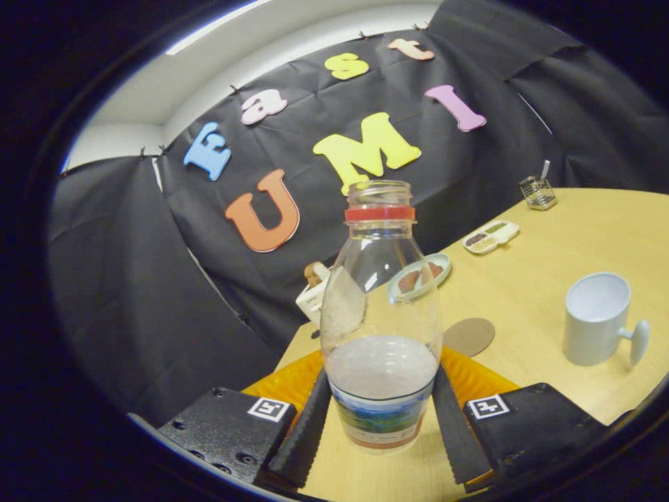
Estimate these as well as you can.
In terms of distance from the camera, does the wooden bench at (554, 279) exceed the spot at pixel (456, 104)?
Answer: no
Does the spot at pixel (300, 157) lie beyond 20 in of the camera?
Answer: yes
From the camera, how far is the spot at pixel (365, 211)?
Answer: It's 8.9 cm away.
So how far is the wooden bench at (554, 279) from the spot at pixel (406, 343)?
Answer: Straight line: 35.5 cm.
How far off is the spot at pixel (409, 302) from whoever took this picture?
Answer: It's 8.4 cm away.
